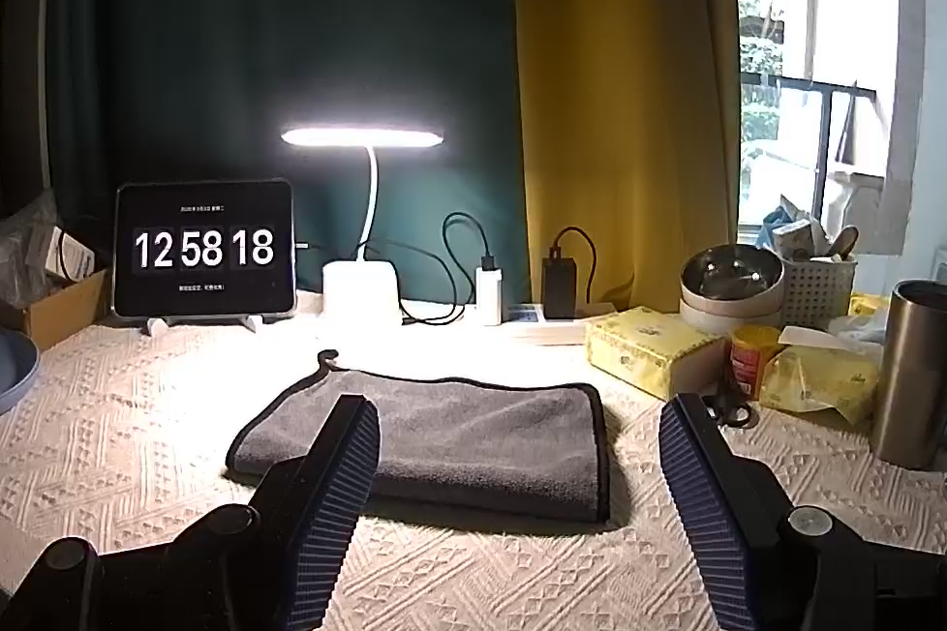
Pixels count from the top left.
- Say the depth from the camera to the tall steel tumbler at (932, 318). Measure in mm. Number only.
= 382
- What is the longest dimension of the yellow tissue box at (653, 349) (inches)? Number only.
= 5.8
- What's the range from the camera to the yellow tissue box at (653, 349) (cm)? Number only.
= 56.1
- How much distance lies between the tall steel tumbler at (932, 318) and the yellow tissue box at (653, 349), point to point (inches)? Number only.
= 10.5
